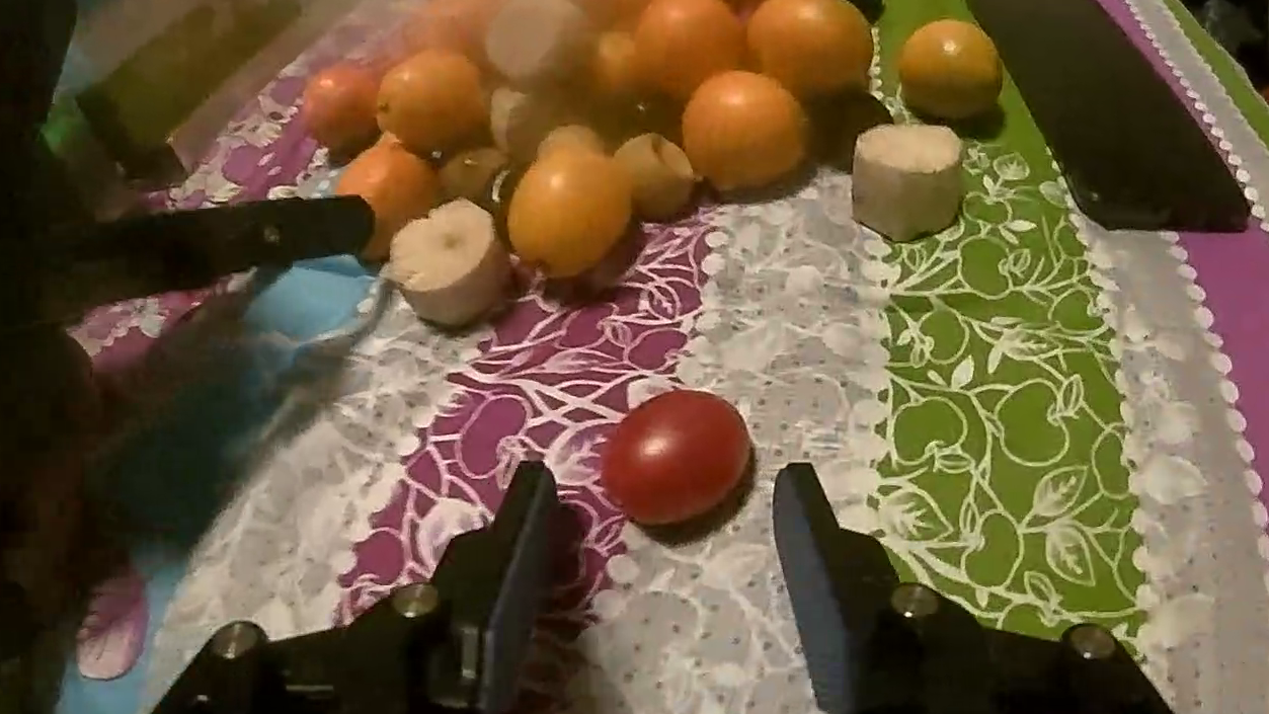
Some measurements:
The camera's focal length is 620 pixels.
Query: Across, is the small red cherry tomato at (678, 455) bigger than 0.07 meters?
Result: No
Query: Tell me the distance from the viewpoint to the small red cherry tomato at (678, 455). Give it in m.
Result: 0.114 meters or so.
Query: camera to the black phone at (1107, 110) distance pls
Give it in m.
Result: 0.174 meters or so.
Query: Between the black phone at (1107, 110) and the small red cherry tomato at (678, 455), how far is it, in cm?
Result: My estimate is 20.2 centimeters.
